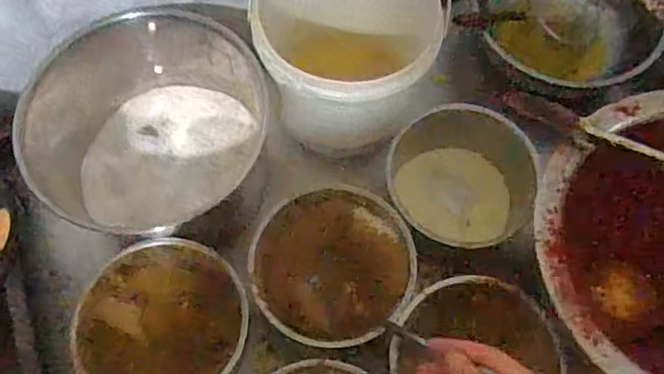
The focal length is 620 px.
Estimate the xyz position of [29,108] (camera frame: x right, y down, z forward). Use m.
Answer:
(-0.290, -0.075, 0.601)

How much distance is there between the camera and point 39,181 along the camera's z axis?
62.5cm

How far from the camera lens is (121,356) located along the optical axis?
0.602 metres

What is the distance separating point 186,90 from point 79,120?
0.127 m

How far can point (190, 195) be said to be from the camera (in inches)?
27.87

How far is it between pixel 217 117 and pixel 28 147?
0.204 metres

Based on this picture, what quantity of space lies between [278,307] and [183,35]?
0.966 ft

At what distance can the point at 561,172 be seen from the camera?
55.0 cm

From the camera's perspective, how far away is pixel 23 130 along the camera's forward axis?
0.598m

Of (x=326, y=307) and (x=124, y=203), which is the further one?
(x=124, y=203)

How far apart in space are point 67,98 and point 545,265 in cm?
48.9

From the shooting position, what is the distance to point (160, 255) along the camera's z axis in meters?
0.608

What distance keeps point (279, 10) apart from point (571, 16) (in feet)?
1.230

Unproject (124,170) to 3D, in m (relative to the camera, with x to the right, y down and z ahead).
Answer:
(-0.237, -0.019, 0.712)

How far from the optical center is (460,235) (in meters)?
0.678

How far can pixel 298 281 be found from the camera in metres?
0.621

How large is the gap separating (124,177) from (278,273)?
226mm

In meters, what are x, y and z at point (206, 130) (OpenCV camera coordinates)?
(-0.146, -0.065, 0.724)

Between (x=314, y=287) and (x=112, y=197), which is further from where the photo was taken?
(x=112, y=197)

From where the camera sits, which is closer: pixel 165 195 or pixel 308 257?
pixel 308 257

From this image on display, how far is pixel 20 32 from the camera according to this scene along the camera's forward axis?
608 mm
